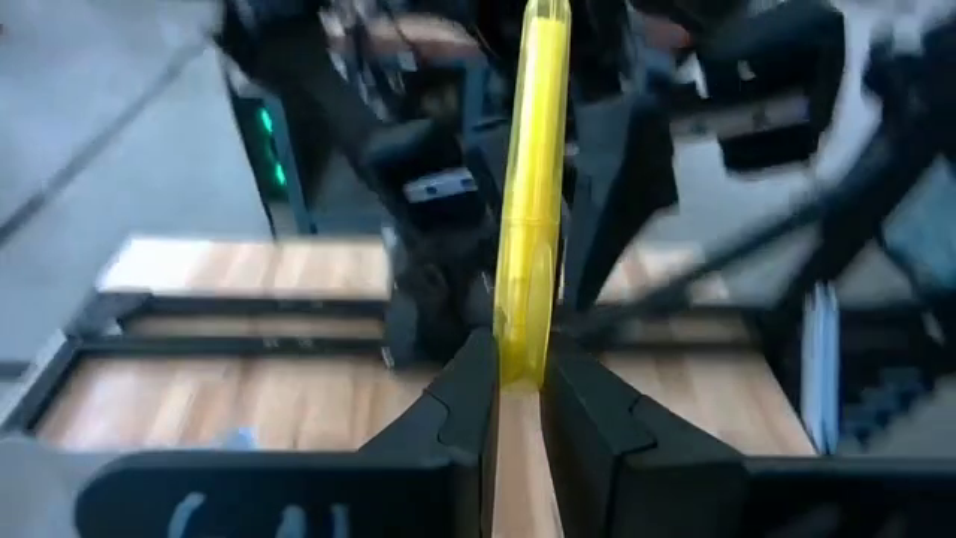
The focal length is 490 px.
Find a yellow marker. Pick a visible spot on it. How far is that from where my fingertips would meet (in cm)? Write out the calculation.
Where the fingertips would meet: at (526, 359), depth ~ 11.0 cm
Yellow marker: at (526, 283), depth ~ 8.8 cm
Forward = object depth - fingertip depth = 8.8 - 11.0 = -2.2 cm
Right of the fingertips ~ -0.2 cm
Down from the fingertips ~ -1.7 cm
Distance = sqrt(forward**2 + right**2 + down**2) = sqrt((-2.2)**2 + (-0.2)**2 + (-1.7)**2) = 2.8 cm
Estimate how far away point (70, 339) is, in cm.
46.2
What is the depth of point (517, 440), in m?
0.446
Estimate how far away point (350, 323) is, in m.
0.516
